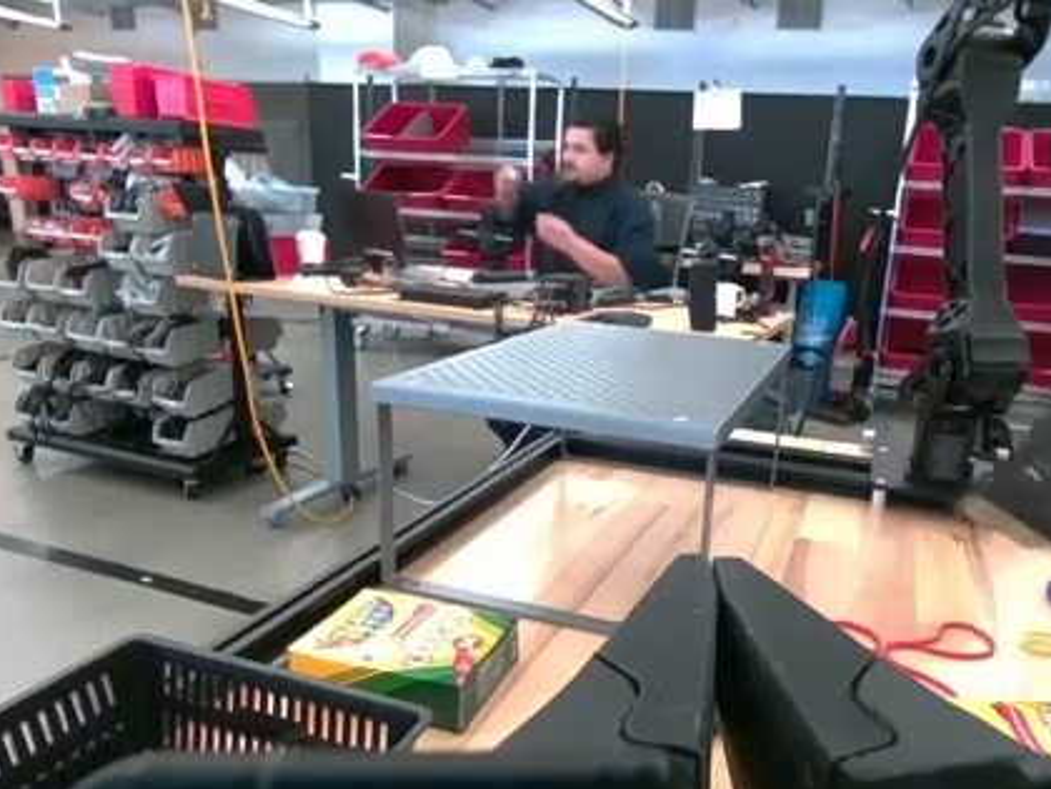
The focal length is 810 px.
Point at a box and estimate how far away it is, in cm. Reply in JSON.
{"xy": [414, 649], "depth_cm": 41.1}
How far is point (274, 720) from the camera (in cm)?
33.8
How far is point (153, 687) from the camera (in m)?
0.353
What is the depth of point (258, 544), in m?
2.406
